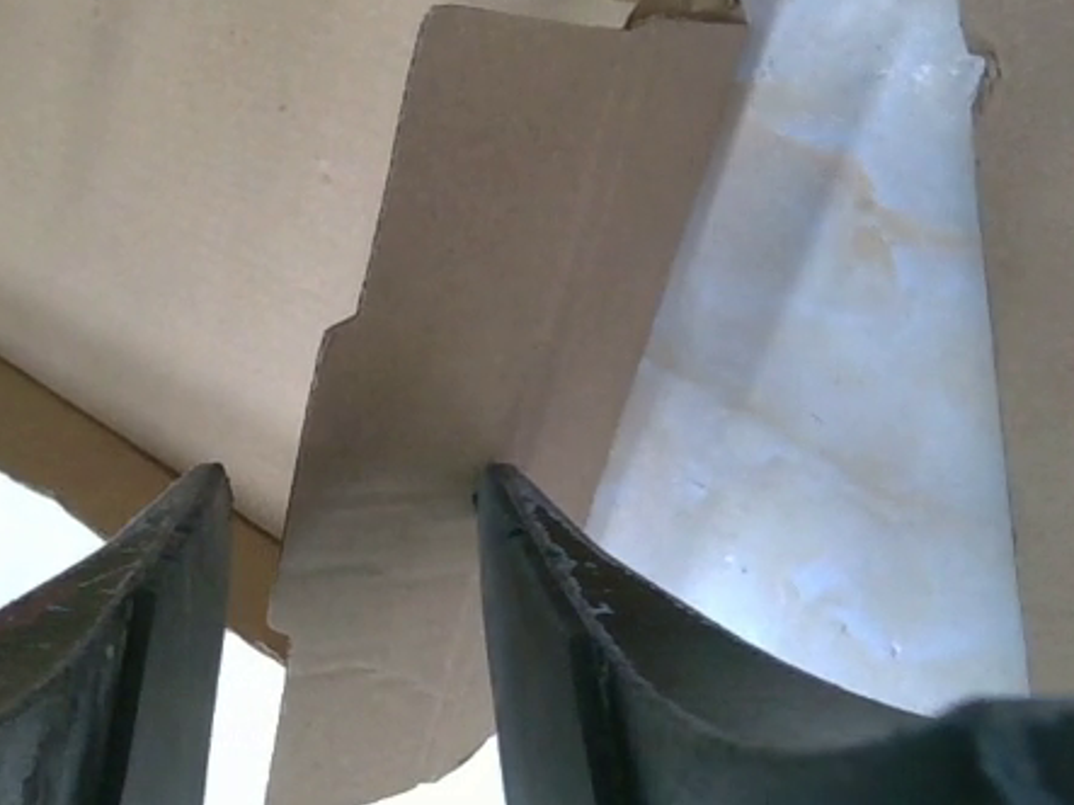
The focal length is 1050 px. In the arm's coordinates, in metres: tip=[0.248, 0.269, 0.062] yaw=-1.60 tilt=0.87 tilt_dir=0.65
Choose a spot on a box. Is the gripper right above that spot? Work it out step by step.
Box: pixel (280, 13)
Spot straight below the gripper: (355, 481)
Gap right in the picture ~ -0.052 m
Gap up in the picture ~ 0.068 m
Picture right, in the arm's axes = (cos(yaw), sin(yaw)) = (cos(-1.60), sin(-1.60)) = (-0.029, -1.000)
Picture up, in the arm's axes = (-sin(yaw), cos(yaw)) = (1.000, -0.029)
Move = gap right * picture right + gap up * picture up = -0.052 * (-0.029, -1.000) + 0.068 * (1.000, -0.029) = (0.070, 0.050) m
Target = tip + move = (0.248, 0.269) + (0.070, 0.050) = (0.318, 0.319) m
Distance to move = sqrt(0.070**2 + 0.050**2) = 0.086 m
Lined up (within 0.02 m)? 0.086 >= 0.02, so no
